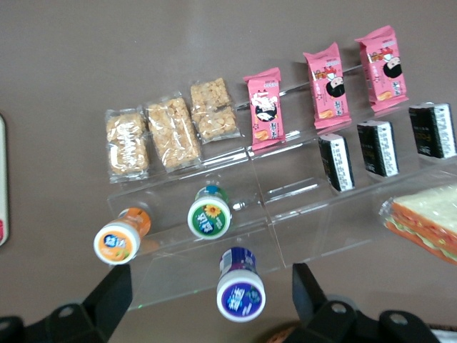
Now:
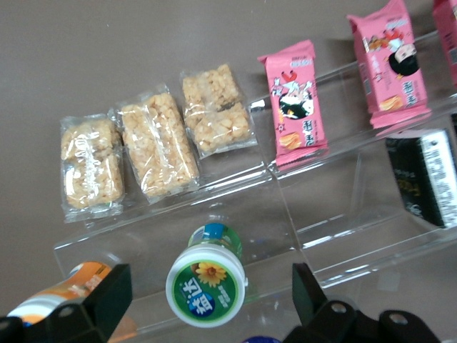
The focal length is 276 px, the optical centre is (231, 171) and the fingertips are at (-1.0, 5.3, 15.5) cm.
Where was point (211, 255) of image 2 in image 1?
[213, 201]
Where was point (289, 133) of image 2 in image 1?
[261, 130]
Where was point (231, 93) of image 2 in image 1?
[224, 100]
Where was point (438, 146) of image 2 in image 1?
[339, 146]
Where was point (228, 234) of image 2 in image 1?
[220, 192]
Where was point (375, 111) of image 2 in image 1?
[316, 118]
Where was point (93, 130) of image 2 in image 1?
[129, 121]
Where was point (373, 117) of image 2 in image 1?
[316, 121]
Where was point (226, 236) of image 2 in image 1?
[219, 193]
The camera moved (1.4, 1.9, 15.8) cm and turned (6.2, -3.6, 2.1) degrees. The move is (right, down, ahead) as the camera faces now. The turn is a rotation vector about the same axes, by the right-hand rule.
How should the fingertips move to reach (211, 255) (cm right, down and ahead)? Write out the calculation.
Same point in image 1: (213, 201)
Lens distortion: small
Corrected for the turn = (213, 201) rotated by (-6.2, 3.6, -2.1) degrees = (232, 232)
Shift in y = 232 - 255 = -23 px
Pixels from centre = 232 - 171 = 61 px
Depth = (focal length × move down - pixels from centre × move ahead) / shift = (276 × 1.9 - 61 × 15.8) / (-23) = (524.4 - 963.8) / (-23) = -439.4 / (-23) = 19.1 cm
Right of the camera = (x - centre x) × depth / focal length = (211 - 231) × 19.1 / 276 = -1.4 cm
Down from the camera = (y - centre y) × depth / focal length = (255 - 171) × 19.1 / 276 = 5.8 cm
Offset = (right, down, depth) - fingertips = (-1.4, 5.8, 19.1) - (-1.0, 5.3, 15.5) = (-0.4, 0.5, 3.6) cm
Is that point where the fingertips would close? no
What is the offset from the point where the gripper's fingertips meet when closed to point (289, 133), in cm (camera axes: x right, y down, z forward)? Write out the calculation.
Same point in image 1: (261, 130)
Lens distortion: small
Corrected for the turn = (261, 130) rotated by (-6.2, 3.6, -2.1) degrees = (277, 159)
Shift in y = 159 - 133 = 26 px
Pixels from centre = 159 - 171 = -12 px
Depth = (focal length × move down - pixels from centre × move ahead) / shift = (276 × 1.9 - (-12) × 15.8) / 26 = (524.4 - (-189.6)) / 26 = 714 / 26 = 27.5 cm
Right of the camera = (x - centre x) × depth / focal length = (289 - 231) × 27.5 / 276 = 5.8 cm
Down from the camera = (y - centre y) × depth / focal length = (133 - 171) × 27.5 / 276 = -3.8 cm
Offset = (right, down, depth) - fingertips = (5.8, -3.8, 27.5) - (-1.0, 5.3, 15.5) = (6.8, -9.1, 12.0) cm
Is that point where the fingertips would close? no
